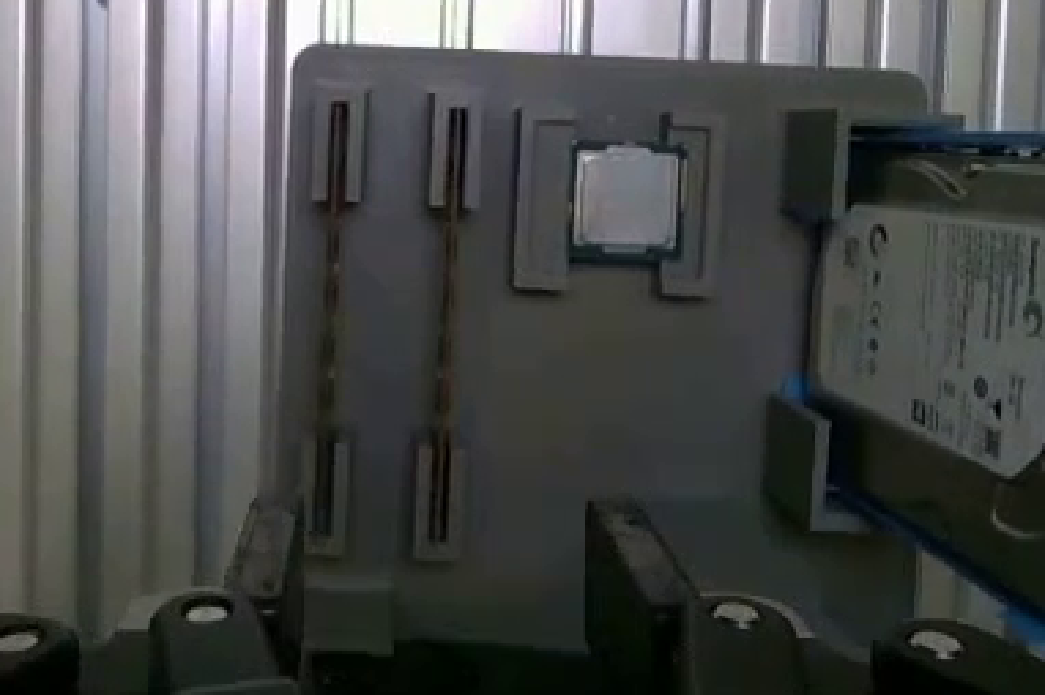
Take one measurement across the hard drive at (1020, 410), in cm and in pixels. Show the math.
Real span ≈ 10.3 cm
Edges: (1010, 603), (1035, 152)
Span in the image = √((1035 − 1010)² + (603 − 152)²) = 452 px
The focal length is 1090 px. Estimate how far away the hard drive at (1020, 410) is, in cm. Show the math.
Depth = focal length × real span ÷ span in the image = 1090 × 10.3 ÷ 452 = 24.8 cm
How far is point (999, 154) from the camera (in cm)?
25.7
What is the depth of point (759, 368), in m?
0.351
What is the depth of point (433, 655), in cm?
32.6
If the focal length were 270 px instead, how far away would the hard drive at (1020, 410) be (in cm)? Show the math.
Depth = focal length × real span ÷ span in the image = 270 × 10.3 ÷ 452 = 6.2 cm
